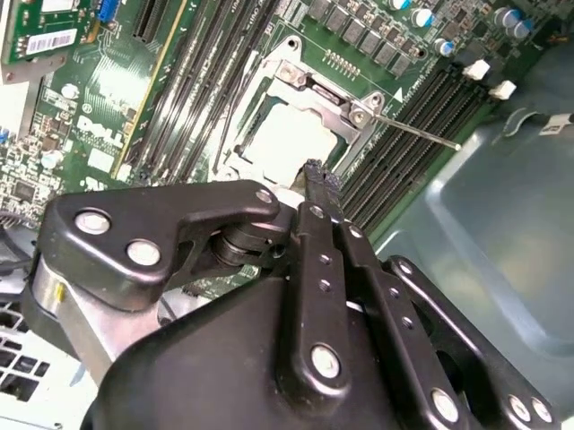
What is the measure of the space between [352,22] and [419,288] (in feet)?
0.438

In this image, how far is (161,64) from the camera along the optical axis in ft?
0.527

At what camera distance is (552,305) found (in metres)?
0.136

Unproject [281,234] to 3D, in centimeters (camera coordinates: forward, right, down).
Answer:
(11.1, -0.1, 0.7)

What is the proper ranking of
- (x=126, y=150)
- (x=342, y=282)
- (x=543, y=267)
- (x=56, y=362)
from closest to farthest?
(x=342, y=282) < (x=543, y=267) < (x=126, y=150) < (x=56, y=362)

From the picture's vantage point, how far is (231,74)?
0.190m

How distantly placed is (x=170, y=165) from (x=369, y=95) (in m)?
0.123

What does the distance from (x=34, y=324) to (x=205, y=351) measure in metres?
0.046

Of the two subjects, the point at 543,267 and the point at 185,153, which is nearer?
the point at 543,267

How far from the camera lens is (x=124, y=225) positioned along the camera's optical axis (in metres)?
0.073

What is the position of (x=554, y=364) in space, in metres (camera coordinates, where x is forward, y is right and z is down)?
(0.124, 0.095, 0.053)

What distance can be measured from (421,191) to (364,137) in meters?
0.056

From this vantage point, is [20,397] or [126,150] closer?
[126,150]

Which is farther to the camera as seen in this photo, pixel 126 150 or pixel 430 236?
pixel 430 236

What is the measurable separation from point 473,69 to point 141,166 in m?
0.187

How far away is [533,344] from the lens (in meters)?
0.134

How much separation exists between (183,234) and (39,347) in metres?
0.236

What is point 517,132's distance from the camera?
18.9cm

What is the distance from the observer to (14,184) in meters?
0.223

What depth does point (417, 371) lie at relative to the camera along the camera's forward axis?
2.72 inches

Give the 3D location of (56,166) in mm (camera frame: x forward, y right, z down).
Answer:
(216, -140, -29)

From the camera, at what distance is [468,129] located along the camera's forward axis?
0.693 feet

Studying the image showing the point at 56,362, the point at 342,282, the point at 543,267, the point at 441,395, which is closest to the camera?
the point at 441,395
